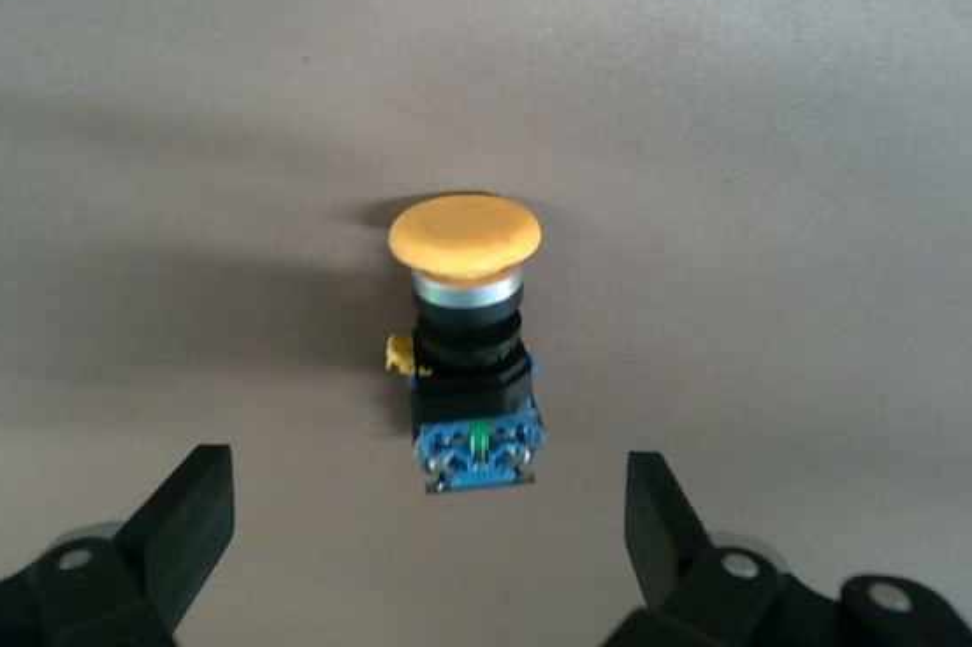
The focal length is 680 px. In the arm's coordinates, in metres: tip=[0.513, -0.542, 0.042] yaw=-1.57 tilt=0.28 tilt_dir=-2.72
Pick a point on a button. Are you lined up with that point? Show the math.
Button: at (464, 350)
Going straight down, the gripper lands at: (425, 439)
Gap right in the image ≈ 0.011 m
Gap up in the image ≈ 0.027 m
Image right, in the arm's axes = (cos(yaw), sin(yaw)) = (cos(-1.57), sin(-1.57)) = (0.001, -1.000)
Image up, in the arm's axes = (-sin(yaw), cos(yaw)) = (1.000, 0.001)
Move = gap right × image right + gap up × image up = 0.011 × (0.001, -1.000) + 0.027 × (1.000, 0.001) = (0.027, -0.011) m
New position = tip + move = (0.513, -0.542) + (0.027, -0.011) = (0.540, -0.553) m
Length of the move = √(0.027² + (-0.011)²) = 0.029 m
Lined up (within 0.02 m)? 0.029 ≥ 0.02, so no
